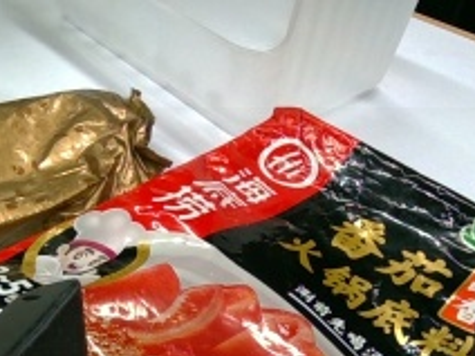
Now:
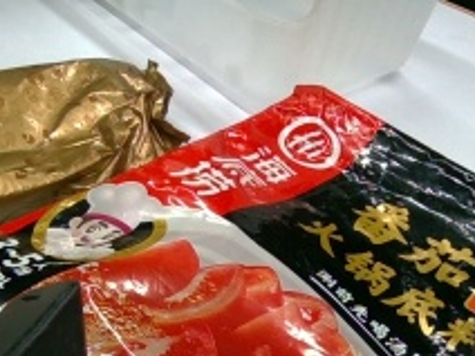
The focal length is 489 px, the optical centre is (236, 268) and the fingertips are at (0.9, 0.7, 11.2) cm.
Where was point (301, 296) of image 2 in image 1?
[279, 312]
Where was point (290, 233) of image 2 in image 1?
[270, 252]
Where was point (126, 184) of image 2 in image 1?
[111, 211]
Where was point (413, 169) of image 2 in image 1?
[387, 184]
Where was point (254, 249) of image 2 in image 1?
[233, 269]
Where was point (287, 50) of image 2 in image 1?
[265, 74]
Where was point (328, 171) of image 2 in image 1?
[307, 189]
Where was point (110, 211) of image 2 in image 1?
[97, 238]
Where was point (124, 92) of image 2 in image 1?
[108, 122]
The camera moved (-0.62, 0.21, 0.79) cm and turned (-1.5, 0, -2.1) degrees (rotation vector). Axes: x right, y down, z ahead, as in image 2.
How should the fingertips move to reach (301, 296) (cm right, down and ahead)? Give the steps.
Same point in image 1: (279, 312)
Lens distortion: small
Corrected for the turn = (279, 312) rotated by (1.5, 0, 2.1) degrees = (278, 301)
Shift in x = 278 - 301 = -23 px
Pixels from centre = 278 - 236 = 42 px
Depth = (focal length × move right - pixels from centre × move ahead) / shift = (489 × (-0.62) - 42 × 0.79) / (-23) = (-303.18 - 33.18) / (-23) = -336.36 / (-23) = 14.6 cm
Right of the camera = (x - centre x) × depth / focal length = (301 - 236) × 14.6 / 489 = 1.9 cm
Down from the camera = (y - centre y) × depth / focal length = (296 - 268) × 14.6 / 489 = 0.8 cm
From the fingertips = (right, down, depth) - fingertips = (1.9, 0.8, 14.6) - (0.9, 0.7, 11.2) = (1.0, 0.1, 3.4) cm
Is that point where the fingertips would close? no
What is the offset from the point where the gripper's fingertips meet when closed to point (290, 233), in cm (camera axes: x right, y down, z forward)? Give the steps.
Same point in image 1: (270, 252)
Lens distortion: small
Corrected for the turn = (270, 252) rotated by (1.5, 0, 2.1) degrees = (271, 240)
Shift in x = 271 - 290 = -19 px
Pixels from centre = 271 - 236 = 35 px
Depth = (focal length × move right - pixels from centre × move ahead) / shift = (489 × (-0.62) - 35 × 0.79) / (-19) = (-303.18 - 27.65) / (-19) = -330.83 / (-19) = 17.4 cm
Right of the camera = (x - centre x) × depth / focal length = (290 - 236) × 17.4 / 489 = 1.9 cm
Down from the camera = (y - centre y) × depth / focal length = (233 - 268) × 17.4 / 489 = -1.2 cm
From the fingertips = (right, down, depth) - fingertips = (1.9, -1.2, 17.4) - (0.9, 0.7, 11.2) = (1.0, -1.9, 6.2) cm
Is that point where the fingertips would close? no
